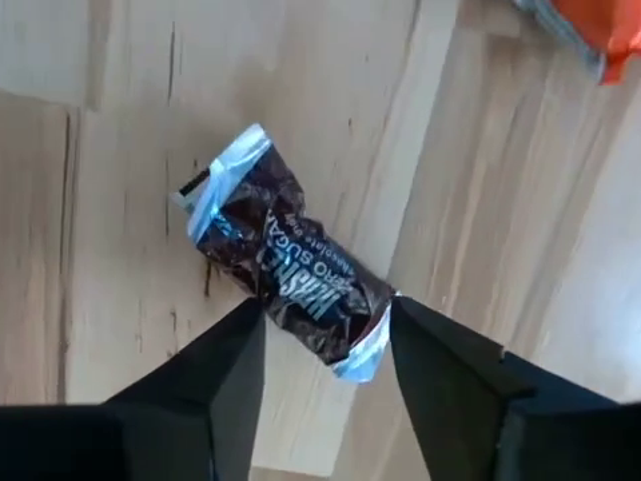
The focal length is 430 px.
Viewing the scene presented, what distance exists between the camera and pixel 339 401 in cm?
14.1

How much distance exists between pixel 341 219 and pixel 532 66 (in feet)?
0.221

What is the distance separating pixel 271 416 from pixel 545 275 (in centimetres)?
9.7

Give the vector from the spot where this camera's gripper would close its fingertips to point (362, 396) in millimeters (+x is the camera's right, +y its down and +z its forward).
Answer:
(10, 32, 31)

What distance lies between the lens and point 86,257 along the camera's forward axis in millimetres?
122

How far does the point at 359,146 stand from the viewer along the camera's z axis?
123mm

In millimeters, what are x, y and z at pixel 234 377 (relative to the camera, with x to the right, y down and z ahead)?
(-14, 23, 71)

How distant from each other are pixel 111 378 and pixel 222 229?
2.68 inches

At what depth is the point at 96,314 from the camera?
0.126 metres

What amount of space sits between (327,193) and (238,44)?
0.047 m

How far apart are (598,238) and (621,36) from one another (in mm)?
60

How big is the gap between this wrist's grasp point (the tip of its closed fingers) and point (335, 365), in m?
0.013

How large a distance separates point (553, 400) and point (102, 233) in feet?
0.376

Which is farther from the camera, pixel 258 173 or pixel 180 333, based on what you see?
pixel 180 333

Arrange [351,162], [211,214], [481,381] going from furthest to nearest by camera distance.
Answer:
[351,162]
[211,214]
[481,381]

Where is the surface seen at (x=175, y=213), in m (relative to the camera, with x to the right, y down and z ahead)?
(-0.042, -0.008, 0.122)

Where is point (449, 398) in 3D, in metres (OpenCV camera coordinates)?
(0.022, 0.027, 0.076)

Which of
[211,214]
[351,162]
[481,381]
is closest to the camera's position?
[481,381]

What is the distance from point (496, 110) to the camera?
125 millimetres

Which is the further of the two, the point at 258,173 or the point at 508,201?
the point at 508,201

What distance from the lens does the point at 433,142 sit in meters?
0.125

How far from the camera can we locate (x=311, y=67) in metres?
0.117

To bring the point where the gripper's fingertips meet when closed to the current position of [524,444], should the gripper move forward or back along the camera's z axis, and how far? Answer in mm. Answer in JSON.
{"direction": "back", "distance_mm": 53}

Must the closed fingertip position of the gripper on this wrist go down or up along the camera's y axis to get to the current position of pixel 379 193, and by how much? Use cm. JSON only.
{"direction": "up", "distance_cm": 3.2}

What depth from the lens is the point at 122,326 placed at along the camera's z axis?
12.8 centimetres

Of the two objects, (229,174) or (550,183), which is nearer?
(229,174)

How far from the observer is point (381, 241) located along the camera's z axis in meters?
0.130
